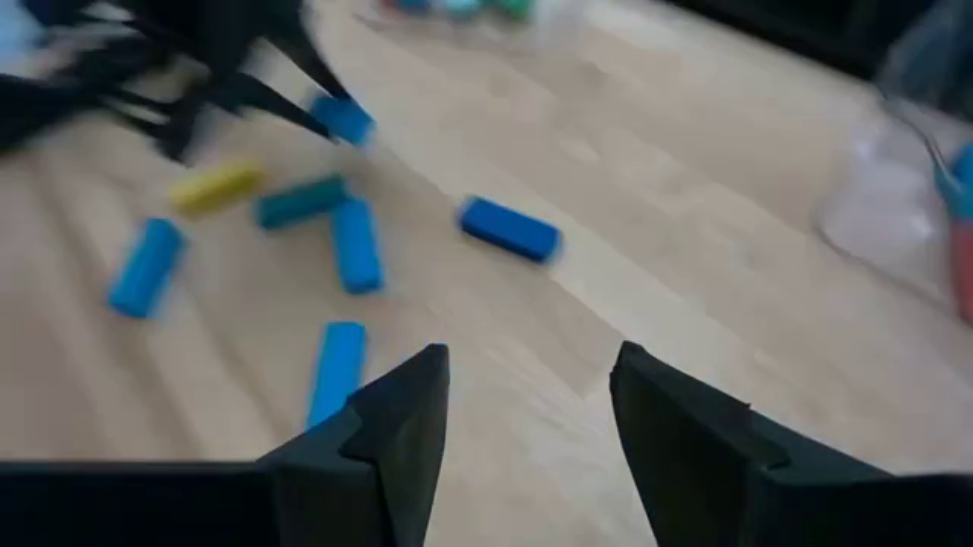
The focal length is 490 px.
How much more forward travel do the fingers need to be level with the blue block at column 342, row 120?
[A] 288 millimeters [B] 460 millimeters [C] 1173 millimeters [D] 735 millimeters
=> [A] 288 millimeters
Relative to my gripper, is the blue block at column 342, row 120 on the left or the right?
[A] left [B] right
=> [A] left
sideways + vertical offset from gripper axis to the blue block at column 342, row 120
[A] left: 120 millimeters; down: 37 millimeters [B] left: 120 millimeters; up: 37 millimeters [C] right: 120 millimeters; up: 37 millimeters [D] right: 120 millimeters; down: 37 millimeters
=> [B] left: 120 millimeters; up: 37 millimeters
